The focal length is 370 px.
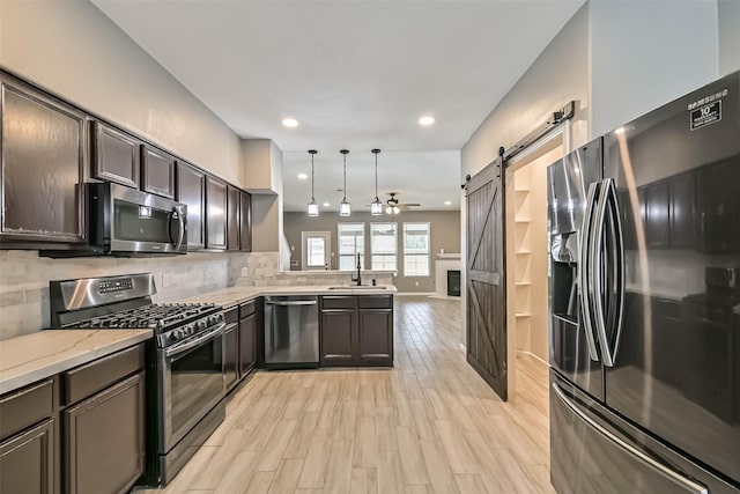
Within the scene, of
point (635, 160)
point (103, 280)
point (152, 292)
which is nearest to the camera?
point (635, 160)

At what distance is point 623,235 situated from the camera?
1.42m

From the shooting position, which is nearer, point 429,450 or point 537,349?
point 429,450

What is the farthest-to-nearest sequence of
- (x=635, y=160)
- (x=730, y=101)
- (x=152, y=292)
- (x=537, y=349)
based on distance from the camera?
(x=537, y=349) → (x=152, y=292) → (x=635, y=160) → (x=730, y=101)

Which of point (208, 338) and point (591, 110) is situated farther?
point (208, 338)

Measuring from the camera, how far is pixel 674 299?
122 centimetres

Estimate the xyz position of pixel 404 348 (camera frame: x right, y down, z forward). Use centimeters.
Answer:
(48, 144, 529)

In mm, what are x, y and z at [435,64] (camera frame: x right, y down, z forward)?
(493, -1377, 2824)

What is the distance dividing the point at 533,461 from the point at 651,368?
146 centimetres

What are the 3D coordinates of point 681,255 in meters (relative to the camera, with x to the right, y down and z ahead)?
(0.99, 0.03, 1.19)

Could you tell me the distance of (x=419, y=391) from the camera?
3631 mm

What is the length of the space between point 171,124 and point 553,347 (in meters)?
3.17

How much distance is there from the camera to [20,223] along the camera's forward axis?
1712 mm

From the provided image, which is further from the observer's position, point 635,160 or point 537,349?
point 537,349

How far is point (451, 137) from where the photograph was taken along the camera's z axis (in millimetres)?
4543

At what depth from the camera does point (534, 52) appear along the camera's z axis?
8.68 ft

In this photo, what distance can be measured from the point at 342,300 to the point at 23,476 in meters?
3.11

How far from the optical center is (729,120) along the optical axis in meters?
1.04

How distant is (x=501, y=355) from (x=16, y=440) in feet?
10.6

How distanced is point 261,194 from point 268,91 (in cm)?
193

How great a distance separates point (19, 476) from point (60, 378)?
35cm

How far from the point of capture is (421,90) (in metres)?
3.27

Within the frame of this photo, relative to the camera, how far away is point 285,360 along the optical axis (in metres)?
4.29
